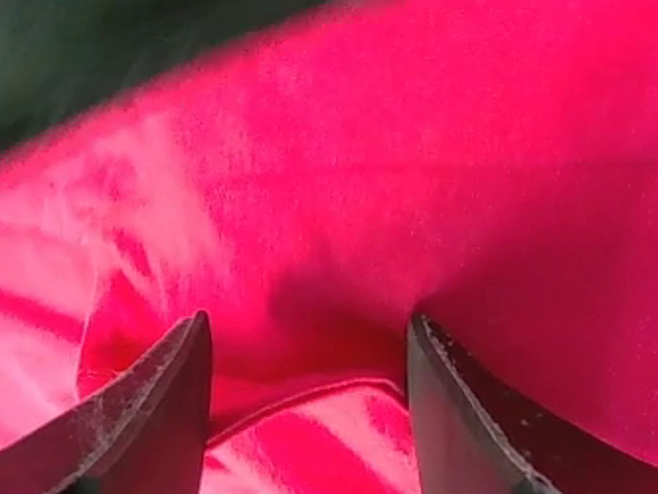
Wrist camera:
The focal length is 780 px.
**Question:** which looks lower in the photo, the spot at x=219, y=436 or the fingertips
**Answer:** the spot at x=219, y=436

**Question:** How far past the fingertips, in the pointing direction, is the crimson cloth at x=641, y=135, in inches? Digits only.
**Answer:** 0.3

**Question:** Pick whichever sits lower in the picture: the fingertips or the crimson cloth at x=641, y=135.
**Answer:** the fingertips

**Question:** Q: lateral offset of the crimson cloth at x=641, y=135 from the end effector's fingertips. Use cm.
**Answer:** 5.2 right

